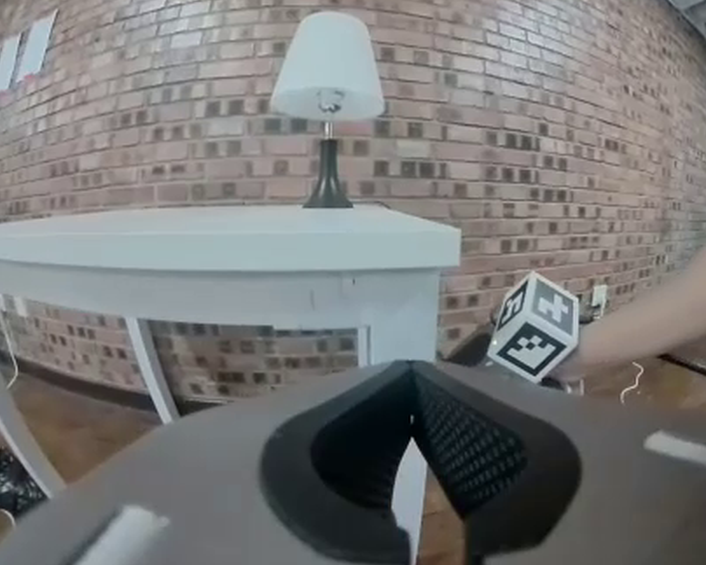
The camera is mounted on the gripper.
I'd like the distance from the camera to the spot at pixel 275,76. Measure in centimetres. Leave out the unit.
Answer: 61.4
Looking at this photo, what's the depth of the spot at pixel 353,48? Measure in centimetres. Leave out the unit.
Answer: 34.8
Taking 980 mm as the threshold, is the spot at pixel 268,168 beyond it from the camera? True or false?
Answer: False
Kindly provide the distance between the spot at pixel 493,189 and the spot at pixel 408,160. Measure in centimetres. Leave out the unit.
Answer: 30.1
